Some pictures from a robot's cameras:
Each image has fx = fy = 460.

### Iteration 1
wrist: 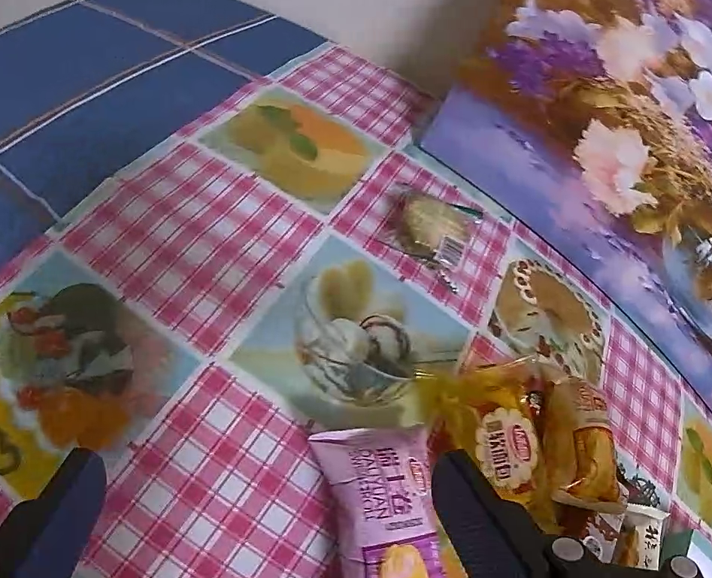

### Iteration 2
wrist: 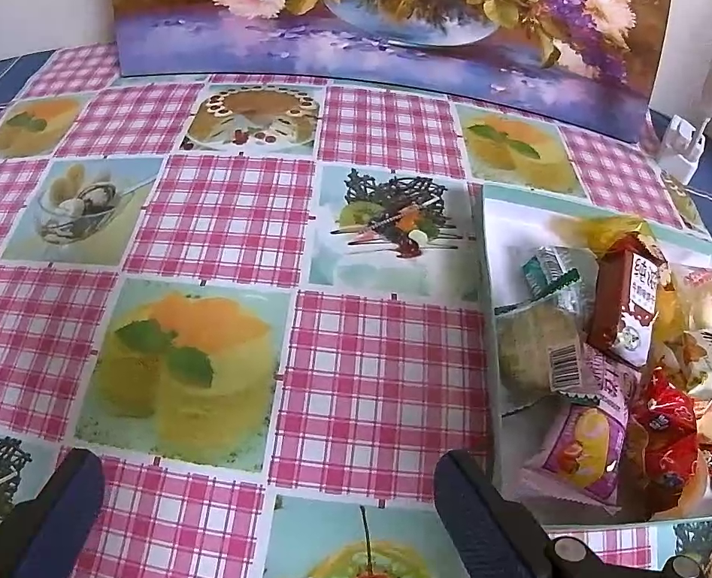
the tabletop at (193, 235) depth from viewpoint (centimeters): 31.2
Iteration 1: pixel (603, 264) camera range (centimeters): 38.4
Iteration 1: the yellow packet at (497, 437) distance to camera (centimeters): 22.3
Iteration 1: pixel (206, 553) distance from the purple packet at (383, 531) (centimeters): 8.3
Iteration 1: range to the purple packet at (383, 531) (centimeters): 18.0
